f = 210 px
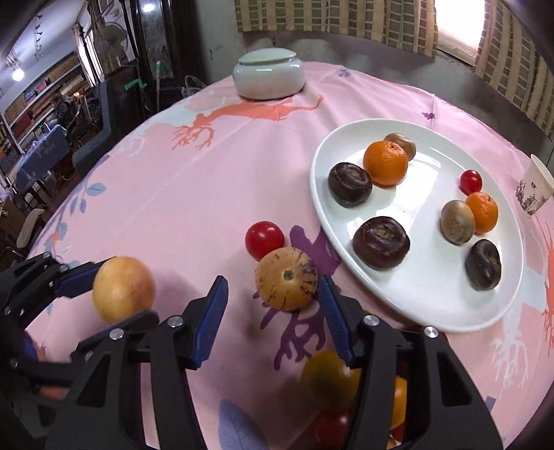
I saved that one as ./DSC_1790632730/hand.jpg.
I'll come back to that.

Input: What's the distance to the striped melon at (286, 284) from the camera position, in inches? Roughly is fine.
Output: 5
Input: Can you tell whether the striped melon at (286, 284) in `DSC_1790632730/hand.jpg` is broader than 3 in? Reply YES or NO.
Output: NO
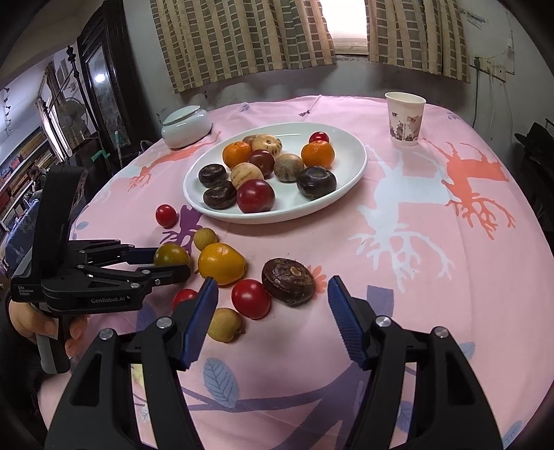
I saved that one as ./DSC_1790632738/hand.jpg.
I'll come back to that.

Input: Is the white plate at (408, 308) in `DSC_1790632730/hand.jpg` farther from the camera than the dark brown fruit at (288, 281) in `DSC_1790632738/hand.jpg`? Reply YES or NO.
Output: NO
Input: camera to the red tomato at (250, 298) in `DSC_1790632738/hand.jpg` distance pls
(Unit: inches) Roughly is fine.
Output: 6
